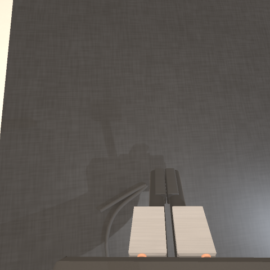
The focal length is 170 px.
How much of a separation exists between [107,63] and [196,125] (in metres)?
0.221

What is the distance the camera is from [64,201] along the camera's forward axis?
298 millimetres

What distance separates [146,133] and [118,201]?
132mm

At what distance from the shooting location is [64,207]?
0.971 feet

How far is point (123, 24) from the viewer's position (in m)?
0.373

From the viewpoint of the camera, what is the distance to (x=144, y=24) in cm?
37.4

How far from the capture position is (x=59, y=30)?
0.366m

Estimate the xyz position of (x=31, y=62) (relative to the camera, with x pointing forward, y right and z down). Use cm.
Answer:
(35.0, -19.9, -14.2)

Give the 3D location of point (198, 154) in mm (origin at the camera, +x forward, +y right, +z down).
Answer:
(317, 125, 39)

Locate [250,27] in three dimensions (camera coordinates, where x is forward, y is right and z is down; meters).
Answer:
(0.381, 0.278, -0.259)

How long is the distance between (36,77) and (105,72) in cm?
13.1

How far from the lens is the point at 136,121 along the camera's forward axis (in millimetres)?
329

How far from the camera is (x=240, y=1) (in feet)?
1.300

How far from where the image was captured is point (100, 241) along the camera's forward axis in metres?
0.285

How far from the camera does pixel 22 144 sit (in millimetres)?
317
